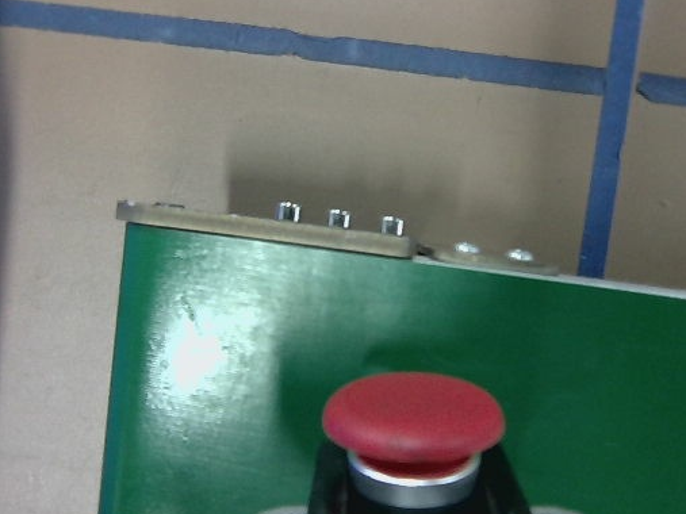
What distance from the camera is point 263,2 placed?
0.762ft

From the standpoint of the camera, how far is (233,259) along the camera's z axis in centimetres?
16.8

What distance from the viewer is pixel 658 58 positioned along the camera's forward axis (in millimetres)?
224

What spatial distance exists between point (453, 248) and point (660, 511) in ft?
0.353

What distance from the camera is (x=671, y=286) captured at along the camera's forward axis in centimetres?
22.8

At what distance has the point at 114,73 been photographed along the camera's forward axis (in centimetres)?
23.8

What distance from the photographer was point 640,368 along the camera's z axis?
0.540 feet

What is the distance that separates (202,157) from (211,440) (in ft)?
0.361

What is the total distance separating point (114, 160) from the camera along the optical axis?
240 mm

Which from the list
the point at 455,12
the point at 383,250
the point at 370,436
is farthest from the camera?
the point at 455,12

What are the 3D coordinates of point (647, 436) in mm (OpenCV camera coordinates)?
(82, 49, 166)

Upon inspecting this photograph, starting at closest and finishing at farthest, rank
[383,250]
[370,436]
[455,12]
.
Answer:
1. [370,436]
2. [383,250]
3. [455,12]

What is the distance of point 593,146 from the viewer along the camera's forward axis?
0.227 metres

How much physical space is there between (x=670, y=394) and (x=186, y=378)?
13.1 centimetres

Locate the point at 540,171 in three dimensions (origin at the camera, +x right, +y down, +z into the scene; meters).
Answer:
(0.073, -0.032, 0.229)

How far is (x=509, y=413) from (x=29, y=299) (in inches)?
7.26

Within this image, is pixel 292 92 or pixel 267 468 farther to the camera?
pixel 292 92

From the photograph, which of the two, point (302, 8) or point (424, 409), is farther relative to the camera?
point (302, 8)

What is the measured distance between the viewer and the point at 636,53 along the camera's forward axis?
224 millimetres

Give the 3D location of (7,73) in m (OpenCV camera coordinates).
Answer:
(-0.126, -0.069, 0.241)

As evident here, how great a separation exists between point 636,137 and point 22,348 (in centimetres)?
24.6

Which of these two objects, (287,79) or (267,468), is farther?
(287,79)

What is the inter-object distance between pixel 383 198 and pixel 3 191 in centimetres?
14.5
